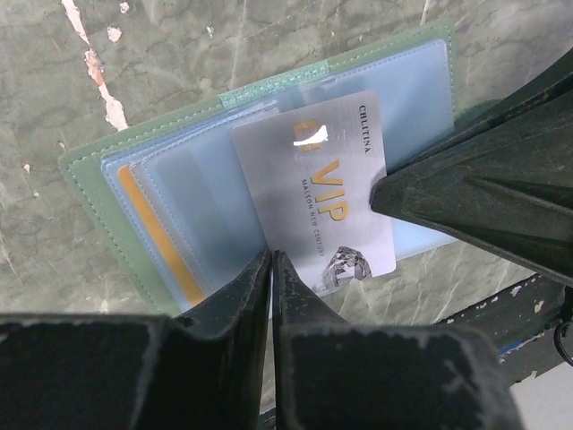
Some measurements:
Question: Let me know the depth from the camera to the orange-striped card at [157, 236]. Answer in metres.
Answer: The camera is 0.140 m from the orange-striped card at [157, 236].

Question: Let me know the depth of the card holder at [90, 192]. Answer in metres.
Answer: The camera is 0.125 m from the card holder at [90, 192].

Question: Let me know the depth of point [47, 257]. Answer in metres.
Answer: The camera is 0.128 m from point [47, 257].

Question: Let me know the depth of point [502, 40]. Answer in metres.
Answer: The camera is 0.166 m from point [502, 40].

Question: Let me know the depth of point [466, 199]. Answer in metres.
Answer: The camera is 0.125 m from point [466, 199].

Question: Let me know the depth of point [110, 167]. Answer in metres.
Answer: The camera is 0.125 m from point [110, 167].

